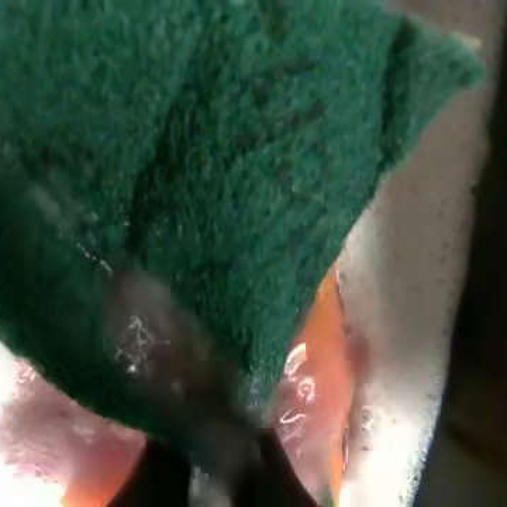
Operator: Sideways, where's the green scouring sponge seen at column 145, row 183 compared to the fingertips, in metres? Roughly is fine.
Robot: My estimate is 0.01 metres left.
